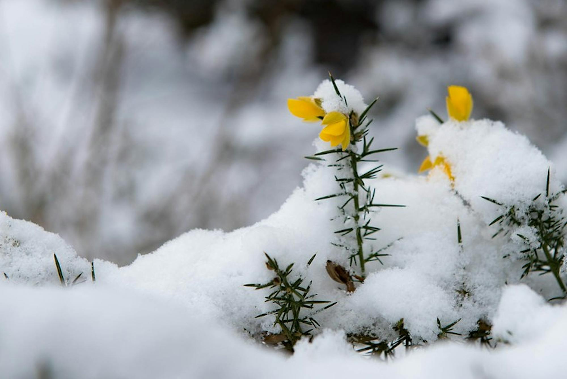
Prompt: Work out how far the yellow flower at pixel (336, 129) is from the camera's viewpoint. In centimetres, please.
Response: 30.5 cm

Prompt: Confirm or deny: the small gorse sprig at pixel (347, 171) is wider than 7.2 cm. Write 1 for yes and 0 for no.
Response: 0

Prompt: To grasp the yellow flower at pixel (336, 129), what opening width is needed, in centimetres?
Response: 1.2 cm

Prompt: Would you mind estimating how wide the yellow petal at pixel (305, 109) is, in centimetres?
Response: 0.9 cm

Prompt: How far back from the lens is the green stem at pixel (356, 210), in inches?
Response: 12.3 in

